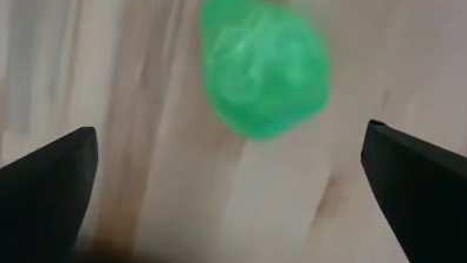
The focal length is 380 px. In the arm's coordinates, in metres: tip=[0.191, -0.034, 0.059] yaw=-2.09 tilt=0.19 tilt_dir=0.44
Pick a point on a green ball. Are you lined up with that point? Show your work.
Green ball: at (265, 65)
Where the gripper would land: (233, 105)
Error right in the image ~ 0.012 m
Error up in the image ~ 0.016 m
Image right, in the arm's axes = (cos(yaw), sin(yaw)) = (cos(-2.09), sin(-2.09)) = (-0.496, -0.868)
Image up, in the arm's axes = (-sin(yaw), cos(yaw)) = (0.868, -0.496)
Move = error right * image right + error up * image up = 0.012 * (-0.496, -0.868) + 0.016 * (0.868, -0.496) = (0.008, -0.018) m
New position = tip + move = (0.191, -0.034) + (0.008, -0.018) = (0.199, -0.052) m
Distance to move = sqrt(0.008**2 + (-0.018)**2) = 0.01970 m
Lined up (within 0.02 m)? 0.01970 < 0.02, so yes
